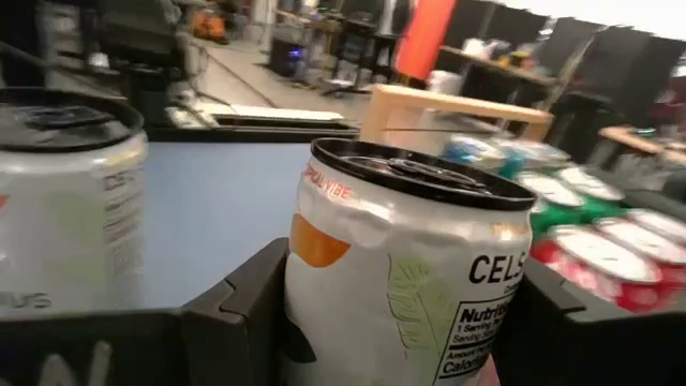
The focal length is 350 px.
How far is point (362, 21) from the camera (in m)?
4.256
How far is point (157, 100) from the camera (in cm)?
45.1
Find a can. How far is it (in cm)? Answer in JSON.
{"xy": [413, 272], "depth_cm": 6.8}
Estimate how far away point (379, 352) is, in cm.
7.4
